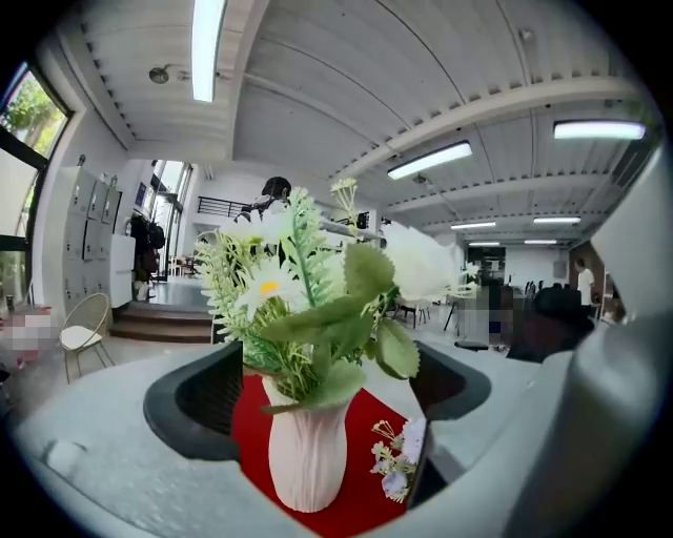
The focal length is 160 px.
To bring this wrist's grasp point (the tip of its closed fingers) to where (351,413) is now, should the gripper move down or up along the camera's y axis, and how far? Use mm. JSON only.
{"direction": "down", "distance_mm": 276}

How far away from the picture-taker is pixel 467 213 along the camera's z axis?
11.400 feet

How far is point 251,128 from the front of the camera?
1.623m

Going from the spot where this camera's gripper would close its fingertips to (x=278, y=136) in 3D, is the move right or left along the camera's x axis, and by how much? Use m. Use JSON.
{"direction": "left", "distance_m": 0.776}

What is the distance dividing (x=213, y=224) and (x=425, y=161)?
26.689 feet

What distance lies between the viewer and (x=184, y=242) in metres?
4.849

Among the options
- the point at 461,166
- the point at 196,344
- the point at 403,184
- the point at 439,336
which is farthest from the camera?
the point at 403,184

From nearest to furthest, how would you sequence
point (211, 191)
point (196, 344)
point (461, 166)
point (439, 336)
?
1. point (196, 344)
2. point (461, 166)
3. point (439, 336)
4. point (211, 191)

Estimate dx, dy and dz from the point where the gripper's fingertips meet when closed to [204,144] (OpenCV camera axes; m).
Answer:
(-2.011, -1.979, 1.605)

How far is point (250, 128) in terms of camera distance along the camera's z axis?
1.617 meters

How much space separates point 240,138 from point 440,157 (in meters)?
2.719

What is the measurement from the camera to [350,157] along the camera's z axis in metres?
2.284

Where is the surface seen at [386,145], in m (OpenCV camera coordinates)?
(0.713, -1.598, 1.739)

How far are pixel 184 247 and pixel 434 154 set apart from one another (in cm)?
772.7

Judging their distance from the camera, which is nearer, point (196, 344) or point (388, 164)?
point (196, 344)

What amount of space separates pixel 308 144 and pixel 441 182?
2.506 metres

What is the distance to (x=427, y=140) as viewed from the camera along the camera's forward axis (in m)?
1.597

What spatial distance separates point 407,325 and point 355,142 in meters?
3.446

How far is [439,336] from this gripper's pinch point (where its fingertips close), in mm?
3280

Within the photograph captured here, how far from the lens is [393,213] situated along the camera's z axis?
4183 millimetres

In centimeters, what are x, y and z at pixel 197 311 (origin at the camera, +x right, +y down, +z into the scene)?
(-219.5, 73.2, 208.5)

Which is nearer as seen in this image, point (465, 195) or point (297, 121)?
point (297, 121)

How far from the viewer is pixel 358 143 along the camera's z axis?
1.936m

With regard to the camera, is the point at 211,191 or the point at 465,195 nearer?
the point at 465,195

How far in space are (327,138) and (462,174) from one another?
236.3 cm

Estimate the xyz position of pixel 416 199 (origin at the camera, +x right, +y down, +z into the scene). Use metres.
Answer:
(2.037, -1.631, 3.402)

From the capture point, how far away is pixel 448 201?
2936 millimetres
